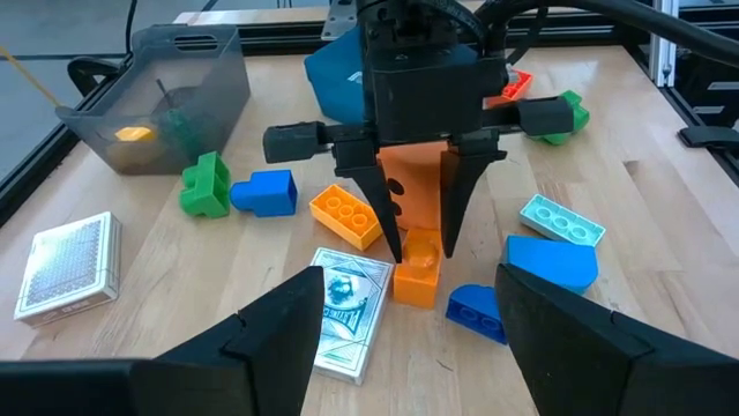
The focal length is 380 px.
If you cut the photo vertically between the orange brick at 417,272 and the green block at 206,177, would the green block at 206,177 be on the right-hand piece?
No.
If one person said the green block at 206,177 is left of the orange brick at 417,272 and another said the orange brick at 417,272 is left of the green block at 206,177, which claim would be wrong, the first claim or the second claim?
The second claim.
Tearing strips off a print of this image starting at its bottom, which of the orange brick at 417,272 or the green block at 206,177 is torn away first?
The orange brick.
